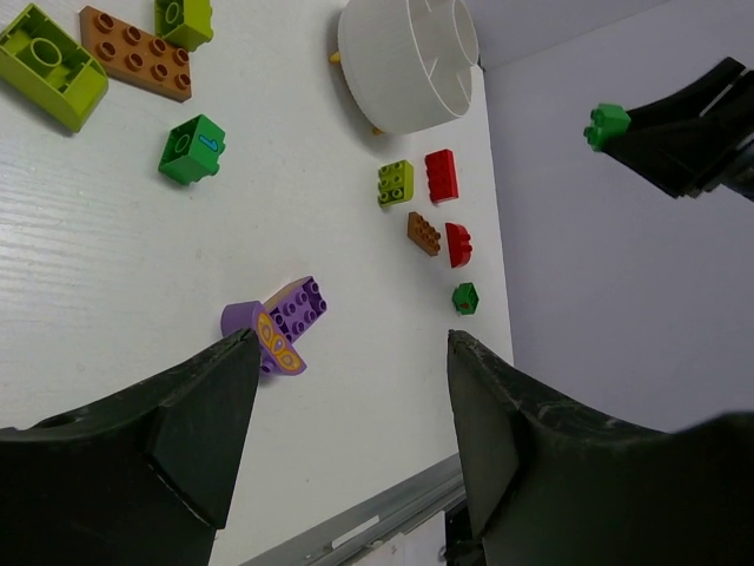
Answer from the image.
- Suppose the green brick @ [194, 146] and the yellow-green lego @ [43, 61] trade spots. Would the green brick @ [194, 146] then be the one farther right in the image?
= no
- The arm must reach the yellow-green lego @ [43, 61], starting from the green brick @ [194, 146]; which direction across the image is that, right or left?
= left
